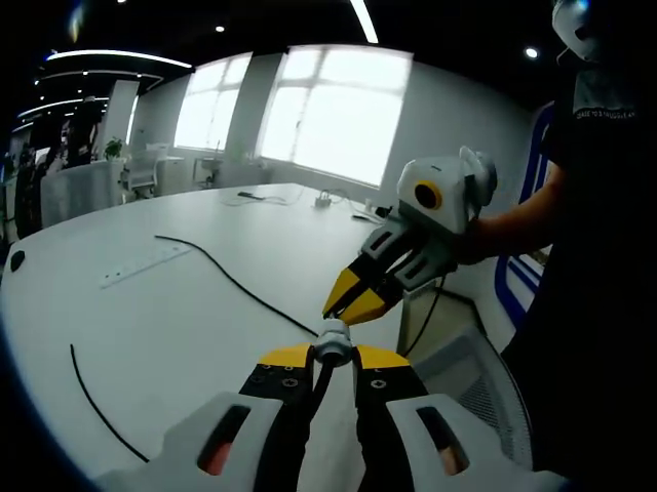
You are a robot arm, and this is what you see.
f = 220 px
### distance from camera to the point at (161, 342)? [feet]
Around 0.8 feet.

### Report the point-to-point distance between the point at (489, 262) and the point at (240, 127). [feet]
Roughly 12.7 feet.

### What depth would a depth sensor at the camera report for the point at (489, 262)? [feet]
Depth: 6.7 feet.

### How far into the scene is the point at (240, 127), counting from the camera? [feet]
Maybe 9.1 feet.

